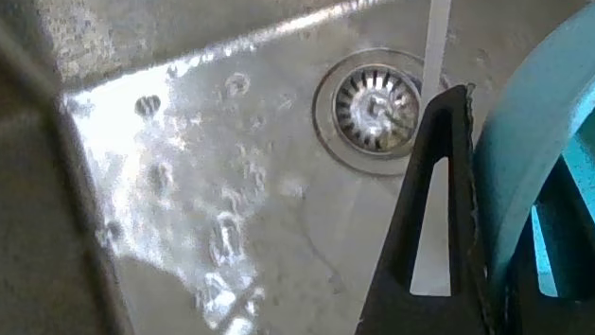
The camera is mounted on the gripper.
Between the point at (59, 305) and the drain strainer seen at (376, 108), the greater distance from the camera belongs to the drain strainer seen at (376, 108).
From the viewpoint of this photo, the point at (175, 58) is 511 mm away.
Looking at the point at (130, 192) and the point at (0, 235), what sits nearer the lens is the point at (0, 235).
Looking through the camera, the point at (282, 255) is about 444 mm away.
The range from the camera to the point at (90, 128) is 494 mm.
The distance from the camera to the point at (145, 23) comes out to 471 mm.
Taking depth into account, the point at (282, 255) and the drain strainer seen at (376, 108) are 138 mm apart.
